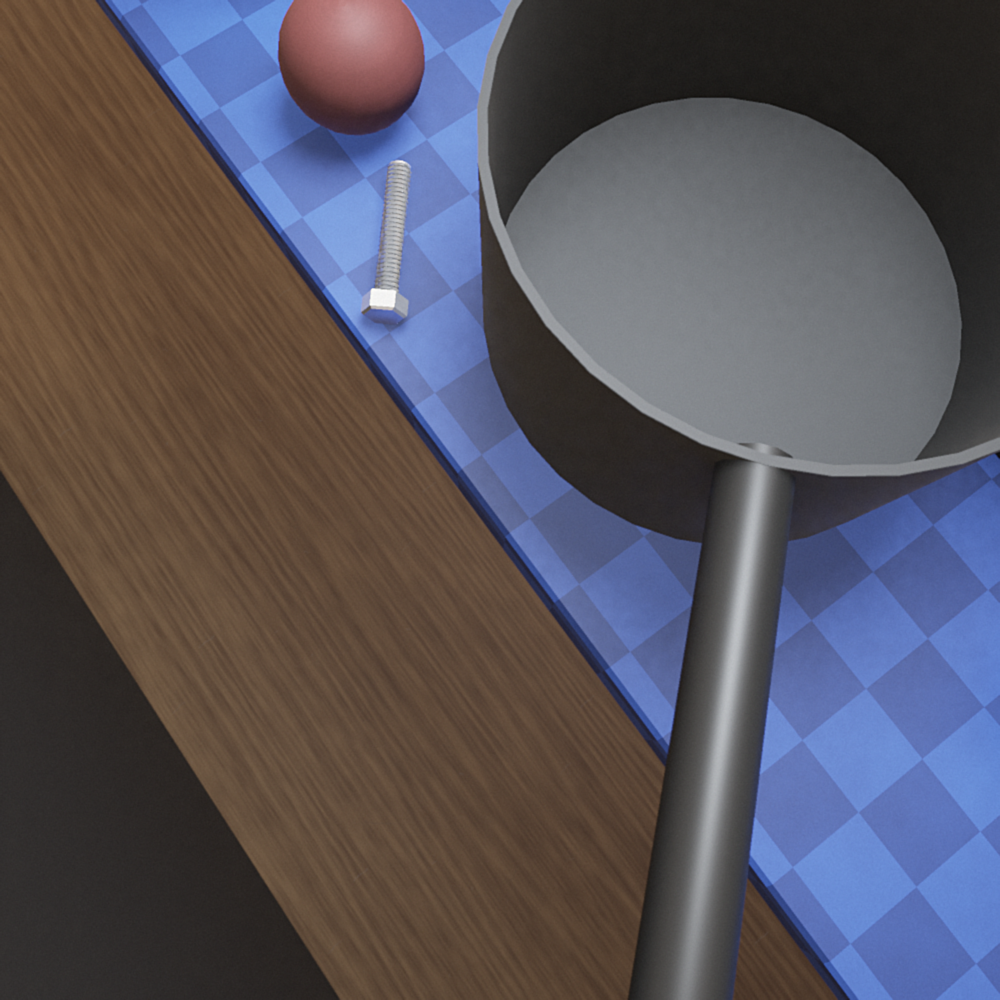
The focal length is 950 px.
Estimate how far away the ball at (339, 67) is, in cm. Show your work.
Actual size ≈ 5.4 cm
Edges: (279, 67), (424, 67)
Apparent size = 424 - 279 = 145 px
Distance = focal length * actual size / apparent size = 950 * 5.4 / 145 = 35.4 cm
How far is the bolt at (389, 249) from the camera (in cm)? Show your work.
Actual size ≈ 6.7 cm
Edges: (382, 323), (399, 161)
Apparent size = sqrt((399 - 382)^2 + (323 - 161)^2) = 163 px
Distance = focal length * actual size / apparent size = 950 * 6.7 / 163 = 39.0 cm
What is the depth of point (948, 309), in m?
0.379
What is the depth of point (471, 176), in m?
0.391
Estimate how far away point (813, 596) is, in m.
0.355
